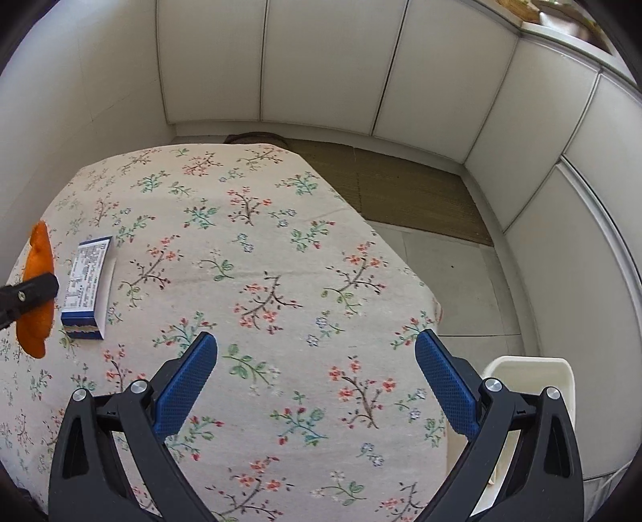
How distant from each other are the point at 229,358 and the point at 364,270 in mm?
144

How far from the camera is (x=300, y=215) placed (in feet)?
0.856

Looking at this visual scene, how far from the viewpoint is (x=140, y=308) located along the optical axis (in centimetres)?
17.9

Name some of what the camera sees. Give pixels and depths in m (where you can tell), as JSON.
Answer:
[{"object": "floral cloth", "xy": [261, 257], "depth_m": 0.225}, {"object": "peel", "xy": [35, 329]}, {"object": "white bin", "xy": [534, 381]}]

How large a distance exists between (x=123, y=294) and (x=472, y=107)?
3.290ft

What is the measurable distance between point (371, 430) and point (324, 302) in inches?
4.44

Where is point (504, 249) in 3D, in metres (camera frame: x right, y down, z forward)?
(0.587, -0.049, 0.610)

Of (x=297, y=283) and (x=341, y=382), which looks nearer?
(x=341, y=382)

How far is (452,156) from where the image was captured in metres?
0.774

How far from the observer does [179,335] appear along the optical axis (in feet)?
0.570

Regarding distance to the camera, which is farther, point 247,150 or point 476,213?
point 476,213

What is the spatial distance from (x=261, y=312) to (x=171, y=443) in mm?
135

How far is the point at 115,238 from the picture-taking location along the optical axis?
205 millimetres

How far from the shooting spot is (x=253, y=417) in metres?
0.148

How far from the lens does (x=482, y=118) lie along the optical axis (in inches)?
24.02

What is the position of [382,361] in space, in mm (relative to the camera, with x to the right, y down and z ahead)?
(53, 76, 183)

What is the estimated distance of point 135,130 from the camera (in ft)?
1.826

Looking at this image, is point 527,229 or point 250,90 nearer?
point 527,229
